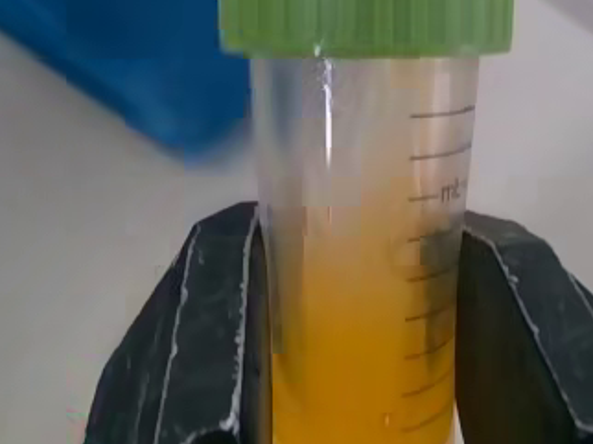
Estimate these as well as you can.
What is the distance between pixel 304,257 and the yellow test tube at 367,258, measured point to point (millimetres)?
Roughly 7 mm
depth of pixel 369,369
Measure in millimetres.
Roughly 85 mm
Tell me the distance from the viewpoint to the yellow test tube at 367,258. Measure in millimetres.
Roughly 80 mm
